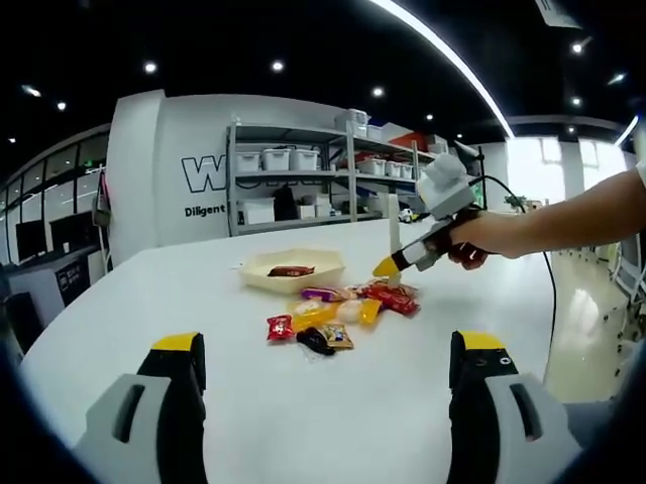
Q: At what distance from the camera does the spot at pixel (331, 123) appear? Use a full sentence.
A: The spot at pixel (331, 123) has a depth from the camera of 323cm.
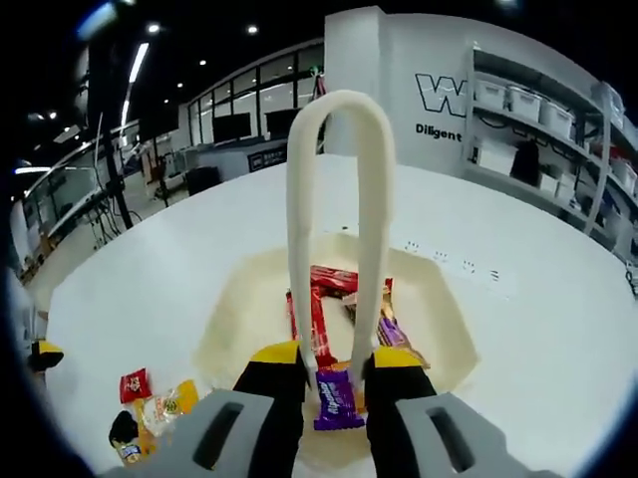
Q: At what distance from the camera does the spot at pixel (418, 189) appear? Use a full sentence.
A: The spot at pixel (418, 189) has a depth from the camera of 50cm.
